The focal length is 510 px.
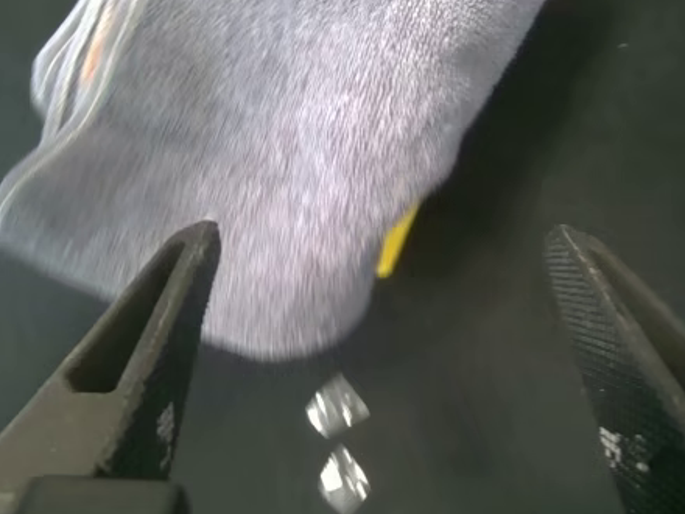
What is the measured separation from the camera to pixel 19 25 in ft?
1.094

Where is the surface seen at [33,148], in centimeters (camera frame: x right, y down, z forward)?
(-20.1, -7.0, 32.7)

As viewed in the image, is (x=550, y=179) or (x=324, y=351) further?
(x=324, y=351)

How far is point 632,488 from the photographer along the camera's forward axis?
0.292 ft

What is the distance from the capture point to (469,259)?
0.222m

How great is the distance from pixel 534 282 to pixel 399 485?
0.364ft

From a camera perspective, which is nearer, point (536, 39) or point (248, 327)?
point (248, 327)

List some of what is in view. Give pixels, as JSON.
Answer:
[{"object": "yellow towel", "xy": [397, 243]}, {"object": "grey towel", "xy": [281, 134]}]

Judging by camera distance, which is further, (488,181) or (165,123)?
(488,181)

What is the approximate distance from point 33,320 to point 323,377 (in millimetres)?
207

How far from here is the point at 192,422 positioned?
277mm

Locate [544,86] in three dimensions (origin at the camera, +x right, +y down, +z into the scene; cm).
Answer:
(8.4, -7.1, 21.3)

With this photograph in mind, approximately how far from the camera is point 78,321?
0.309m

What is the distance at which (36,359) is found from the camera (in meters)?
0.323

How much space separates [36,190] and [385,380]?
0.530ft

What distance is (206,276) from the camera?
0.110 meters

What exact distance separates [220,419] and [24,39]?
0.919 ft

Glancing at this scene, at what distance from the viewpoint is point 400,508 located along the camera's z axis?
0.231 m
